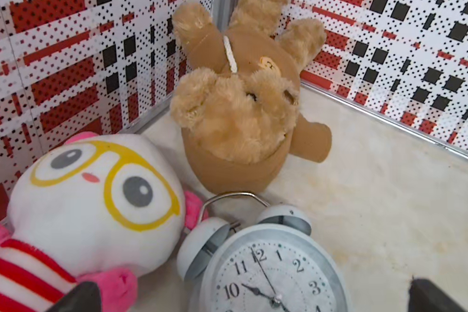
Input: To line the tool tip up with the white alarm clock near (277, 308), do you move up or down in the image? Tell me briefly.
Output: It has to go down to point at the white alarm clock near (277, 308).
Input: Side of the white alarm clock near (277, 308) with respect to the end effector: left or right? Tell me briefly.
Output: Right, as far as I can tell.
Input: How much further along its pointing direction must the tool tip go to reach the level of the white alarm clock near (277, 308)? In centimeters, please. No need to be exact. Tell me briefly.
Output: 7cm in the pointing direction.
